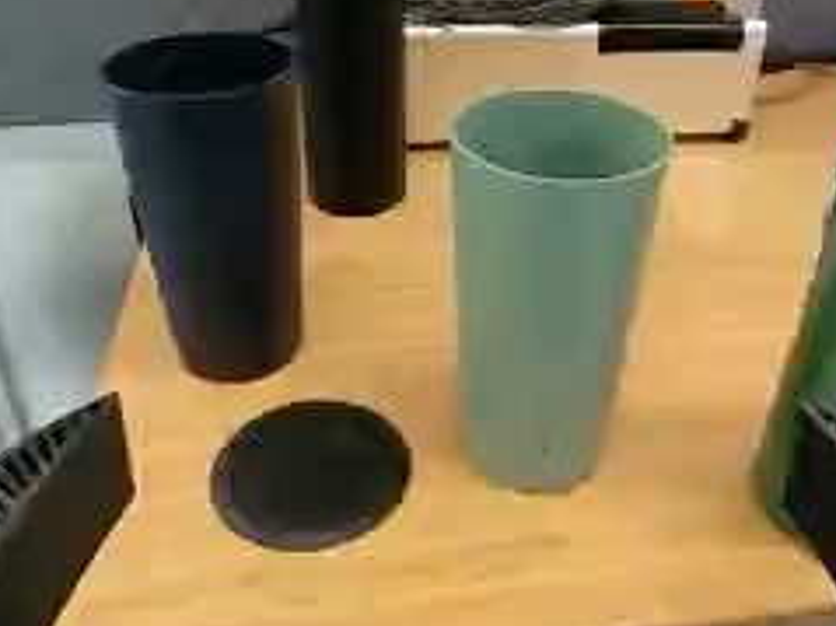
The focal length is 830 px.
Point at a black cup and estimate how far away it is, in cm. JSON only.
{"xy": [201, 99], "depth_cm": 35.2}
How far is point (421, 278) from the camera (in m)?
0.537
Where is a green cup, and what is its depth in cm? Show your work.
Location: (550, 396)
Opposite edges: (561, 92), (561, 487)
Apparent size = 487 - 92 = 395 px
Real size ~ 17.8 cm
Depth = focal length * real size / apparent size = 830 * 17.8 / 395 = 37.4 cm
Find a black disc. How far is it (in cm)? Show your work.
Location: (309, 473)
Opposite edges: (215, 477), (407, 477)
Apparent size = 407 - 215 = 192 px
Real size ~ 8.9 cm
Depth = focal length * real size / apparent size = 830 * 8.9 / 192 = 38.5 cm
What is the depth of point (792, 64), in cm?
91.0
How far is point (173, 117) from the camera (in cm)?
35.4
